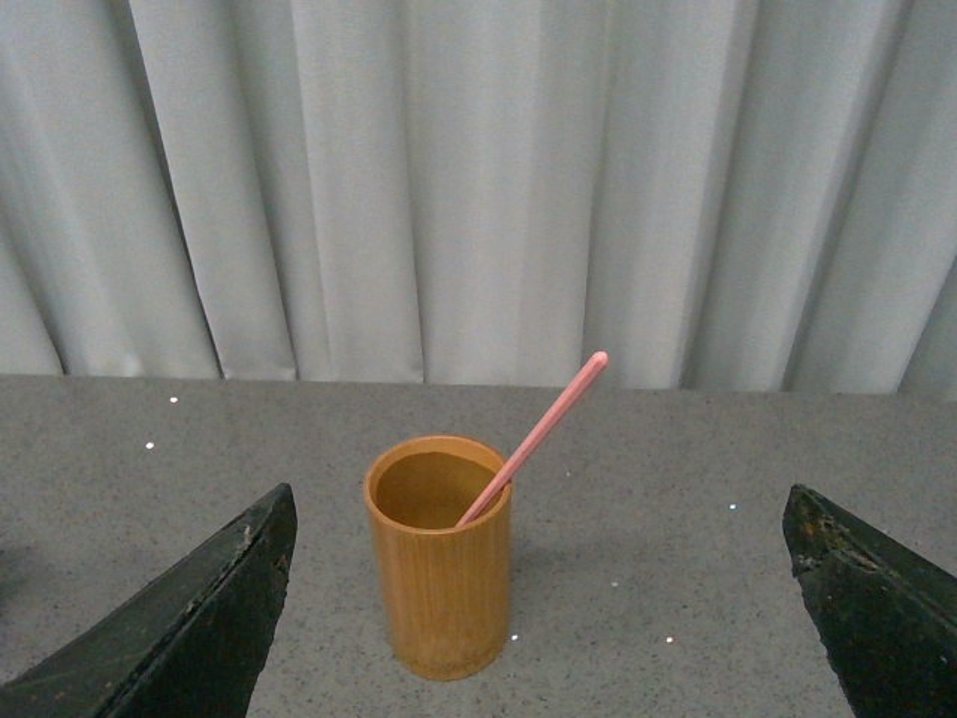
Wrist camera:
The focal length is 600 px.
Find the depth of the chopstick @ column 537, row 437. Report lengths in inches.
11.8 in
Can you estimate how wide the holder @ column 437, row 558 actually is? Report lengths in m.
0.074 m
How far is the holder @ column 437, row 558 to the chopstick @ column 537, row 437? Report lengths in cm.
7.9 cm
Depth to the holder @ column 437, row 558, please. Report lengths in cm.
30.0 cm
